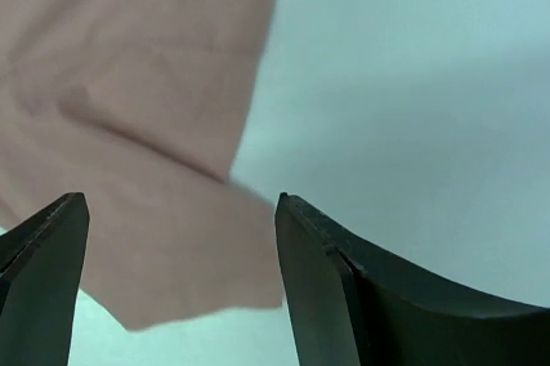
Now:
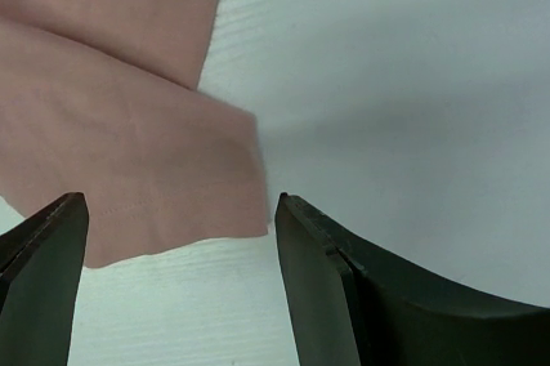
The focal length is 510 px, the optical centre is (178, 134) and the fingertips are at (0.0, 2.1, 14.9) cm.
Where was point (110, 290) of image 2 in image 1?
[143, 351]
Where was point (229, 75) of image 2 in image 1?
[255, 171]
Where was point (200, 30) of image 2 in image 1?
[232, 135]
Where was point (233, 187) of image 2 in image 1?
[256, 265]
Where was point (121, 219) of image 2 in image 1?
[159, 290]
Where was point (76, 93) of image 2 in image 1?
[127, 182]
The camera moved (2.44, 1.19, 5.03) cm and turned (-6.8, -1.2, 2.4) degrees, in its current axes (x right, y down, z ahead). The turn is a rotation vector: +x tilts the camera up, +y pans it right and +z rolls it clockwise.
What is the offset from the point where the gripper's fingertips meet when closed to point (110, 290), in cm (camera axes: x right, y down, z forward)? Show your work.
Match in image 1: (143, 351)
Lens distortion: small
Corrected for the turn = (143, 351) rotated by (6.8, 1.2, -2.4) degrees = (162, 283)
Shift in x = 162 - 110 = 52 px
Pixels from centre = 162 - 178 = -16 px
Depth = (focal length * move right - pixels from centre * move ahead) / shift = (510 * 2.44 - (-16) * 5.03) / 52 = (1244.4 - (-80.48)) / 52 = 1324.88 / 52 = 25.5 cm
Right of the camera = (x - centre x) * depth / focal length = (110 - 178) * 25.5 / 510 = -3.4 cm
Down from the camera = (y - centre y) * depth / focal length = (290 - 134) * 25.5 / 510 = 7.8 cm
From the fingertips = (right, down, depth) - fingertips = (-3.4, 7.8, 25.5) - (0.0, 2.1, 14.9) = (-3.4, 5.7, 10.6) cm
Between the fingers? no
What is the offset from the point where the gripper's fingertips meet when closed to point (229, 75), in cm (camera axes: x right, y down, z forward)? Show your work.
Match in image 1: (255, 171)
Lens distortion: small
Corrected for the turn = (255, 171) rotated by (6.8, 1.2, -2.4) degrees = (266, 107)
Shift in x = 266 - 229 = 37 px
Pixels from centre = 266 - 178 = 88 px
Depth = (focal length * move right - pixels from centre * move ahead) / shift = (510 * 2.44 - 88 * 5.03) / 37 = (1244.4 - 442.64) / 37 = 801.76 / 37 = 21.7 cm
Right of the camera = (x - centre x) * depth / focal length = (229 - 178) * 21.7 / 510 = 2.2 cm
Down from the camera = (y - centre y) * depth / focal length = (75 - 134) * 21.7 / 510 = -2.5 cm
From the fingertips = (right, down, depth) - fingertips = (2.2, -2.5, 21.7) - (0.0, 2.1, 14.9) = (2.2, -4.6, 6.8) cm
Between the fingers? no
